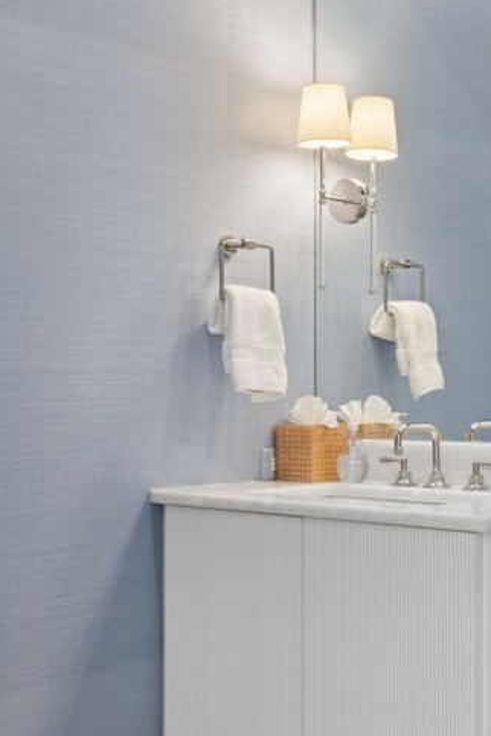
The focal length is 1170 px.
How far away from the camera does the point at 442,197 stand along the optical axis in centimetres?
270

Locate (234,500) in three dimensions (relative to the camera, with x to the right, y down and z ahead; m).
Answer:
(-0.02, 0.27, 2.39)

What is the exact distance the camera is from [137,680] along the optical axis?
2552mm

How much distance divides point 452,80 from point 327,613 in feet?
4.16

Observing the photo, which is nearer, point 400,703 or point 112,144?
point 400,703

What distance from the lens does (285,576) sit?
7.54 feet

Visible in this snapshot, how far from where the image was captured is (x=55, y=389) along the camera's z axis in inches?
94.2

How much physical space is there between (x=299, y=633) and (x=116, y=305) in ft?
2.57

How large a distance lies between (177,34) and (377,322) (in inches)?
31.8

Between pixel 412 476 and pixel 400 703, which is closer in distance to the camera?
pixel 400 703

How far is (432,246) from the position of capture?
2.72 metres

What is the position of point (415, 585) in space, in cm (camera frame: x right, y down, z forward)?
(30, 39, 206)

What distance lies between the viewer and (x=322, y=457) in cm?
278

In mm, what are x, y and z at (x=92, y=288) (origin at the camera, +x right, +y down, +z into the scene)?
(-314, -163, 2461)

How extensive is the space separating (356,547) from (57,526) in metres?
0.63

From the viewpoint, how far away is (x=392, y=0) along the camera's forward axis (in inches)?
111

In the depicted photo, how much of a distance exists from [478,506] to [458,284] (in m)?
0.61

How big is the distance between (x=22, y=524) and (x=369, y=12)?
4.89 ft

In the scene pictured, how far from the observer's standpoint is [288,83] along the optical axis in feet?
9.55

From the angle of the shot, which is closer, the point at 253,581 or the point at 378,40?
the point at 253,581

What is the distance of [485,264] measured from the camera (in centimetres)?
260
